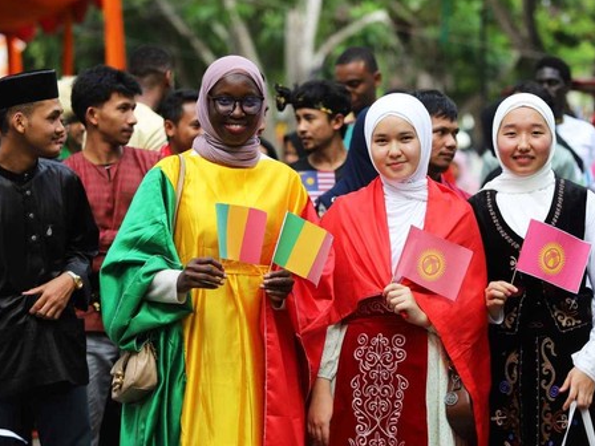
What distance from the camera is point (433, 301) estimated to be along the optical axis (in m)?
5.18

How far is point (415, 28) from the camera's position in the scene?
32.9m

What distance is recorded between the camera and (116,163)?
6.89 m

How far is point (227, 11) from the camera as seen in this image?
2905 centimetres

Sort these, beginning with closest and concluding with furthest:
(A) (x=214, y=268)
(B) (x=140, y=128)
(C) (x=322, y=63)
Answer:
1. (A) (x=214, y=268)
2. (B) (x=140, y=128)
3. (C) (x=322, y=63)

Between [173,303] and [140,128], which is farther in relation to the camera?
[140,128]

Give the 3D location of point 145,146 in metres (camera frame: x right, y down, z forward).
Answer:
(-0.85, -0.43, 7.83)

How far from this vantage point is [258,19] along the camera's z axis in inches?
1261

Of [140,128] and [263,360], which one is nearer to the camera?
[263,360]

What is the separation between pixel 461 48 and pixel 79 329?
28.1 m

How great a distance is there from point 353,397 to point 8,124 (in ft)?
5.76

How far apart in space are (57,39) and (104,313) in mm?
27333

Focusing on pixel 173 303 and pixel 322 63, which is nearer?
pixel 173 303

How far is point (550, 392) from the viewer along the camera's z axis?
5.28 m

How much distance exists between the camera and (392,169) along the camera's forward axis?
5.35 m

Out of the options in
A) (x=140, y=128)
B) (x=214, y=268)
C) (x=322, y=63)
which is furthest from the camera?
(x=322, y=63)

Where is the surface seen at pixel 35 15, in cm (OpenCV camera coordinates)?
(-267, -212, 1426)

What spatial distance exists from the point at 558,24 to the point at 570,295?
85.8 feet

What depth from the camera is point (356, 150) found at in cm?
623

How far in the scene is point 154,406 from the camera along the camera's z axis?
5.18 meters

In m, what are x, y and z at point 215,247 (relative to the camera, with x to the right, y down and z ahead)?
(-0.30, 0.09, 5.20)

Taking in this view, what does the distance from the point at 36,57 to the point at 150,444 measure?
91.3ft

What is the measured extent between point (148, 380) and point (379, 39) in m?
27.1
